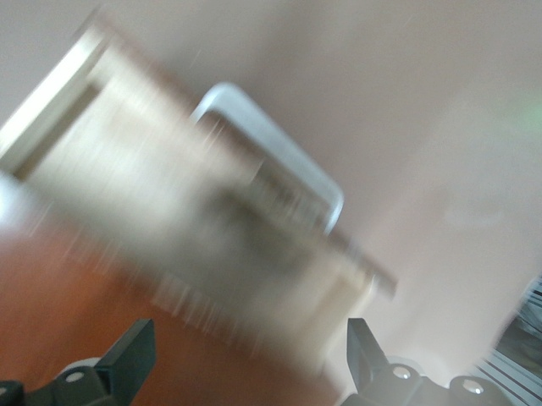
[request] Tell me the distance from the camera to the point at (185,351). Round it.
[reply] 23 cm
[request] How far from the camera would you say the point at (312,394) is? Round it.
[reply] 28 cm
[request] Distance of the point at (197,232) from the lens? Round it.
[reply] 29 cm
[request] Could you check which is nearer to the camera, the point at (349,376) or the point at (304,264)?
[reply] the point at (304,264)
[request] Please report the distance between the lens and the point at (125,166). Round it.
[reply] 27 cm
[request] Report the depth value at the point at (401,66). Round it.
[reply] 48 cm
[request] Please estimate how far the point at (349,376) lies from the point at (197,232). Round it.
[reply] 44 cm
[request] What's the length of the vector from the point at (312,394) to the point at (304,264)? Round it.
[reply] 12 cm
